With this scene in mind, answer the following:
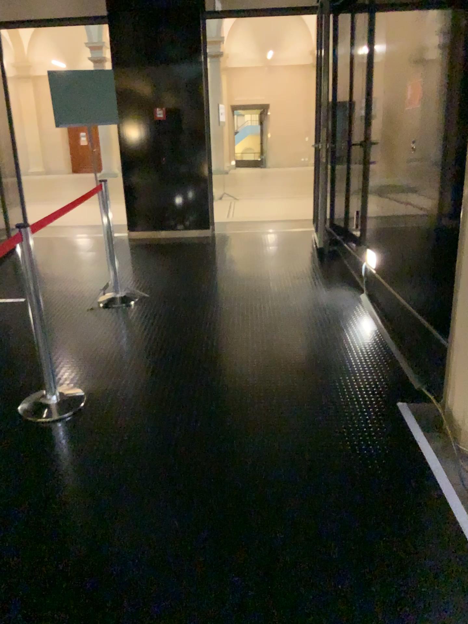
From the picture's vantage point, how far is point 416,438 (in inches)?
96.3

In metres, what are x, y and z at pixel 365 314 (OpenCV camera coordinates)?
(1.03, 0.07, 4.05)

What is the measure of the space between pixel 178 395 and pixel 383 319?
5.69ft

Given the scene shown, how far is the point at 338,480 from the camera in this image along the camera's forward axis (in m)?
2.26

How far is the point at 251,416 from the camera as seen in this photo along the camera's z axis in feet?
9.06

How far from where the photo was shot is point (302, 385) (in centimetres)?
305

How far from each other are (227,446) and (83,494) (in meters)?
0.69

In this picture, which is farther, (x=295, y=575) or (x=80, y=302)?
(x=80, y=302)

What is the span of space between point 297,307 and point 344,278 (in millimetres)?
879

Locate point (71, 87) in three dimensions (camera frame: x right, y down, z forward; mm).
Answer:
(-1228, -1645, 3959)

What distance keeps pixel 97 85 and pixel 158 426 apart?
2.73 meters

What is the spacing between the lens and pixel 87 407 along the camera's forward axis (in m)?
2.93

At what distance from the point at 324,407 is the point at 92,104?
9.38 ft

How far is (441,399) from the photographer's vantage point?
8.69 feet

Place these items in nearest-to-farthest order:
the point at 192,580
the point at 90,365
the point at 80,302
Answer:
the point at 192,580 < the point at 90,365 < the point at 80,302

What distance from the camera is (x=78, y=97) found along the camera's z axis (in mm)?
3980

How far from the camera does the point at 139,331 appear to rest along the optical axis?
3.93m

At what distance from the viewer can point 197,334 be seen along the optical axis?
3832mm

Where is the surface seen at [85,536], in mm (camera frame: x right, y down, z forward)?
(-570, 892, 2020)

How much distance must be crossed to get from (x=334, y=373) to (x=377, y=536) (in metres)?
1.29

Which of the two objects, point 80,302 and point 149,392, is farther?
point 80,302

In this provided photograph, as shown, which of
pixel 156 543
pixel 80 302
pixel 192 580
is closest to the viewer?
pixel 192 580

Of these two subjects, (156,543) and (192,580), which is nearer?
(192,580)
